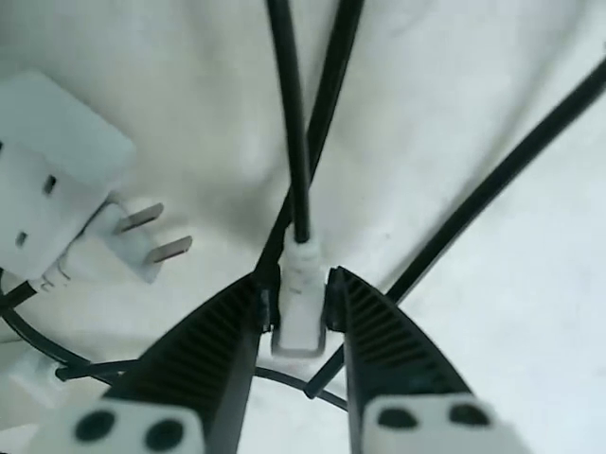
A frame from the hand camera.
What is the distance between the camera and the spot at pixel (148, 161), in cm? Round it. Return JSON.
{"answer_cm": 11}
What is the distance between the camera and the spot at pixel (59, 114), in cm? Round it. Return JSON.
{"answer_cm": 9}
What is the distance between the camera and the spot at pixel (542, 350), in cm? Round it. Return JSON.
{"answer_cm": 14}
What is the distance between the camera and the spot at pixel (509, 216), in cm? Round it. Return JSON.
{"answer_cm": 11}
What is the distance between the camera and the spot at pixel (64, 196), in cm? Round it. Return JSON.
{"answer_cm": 9}
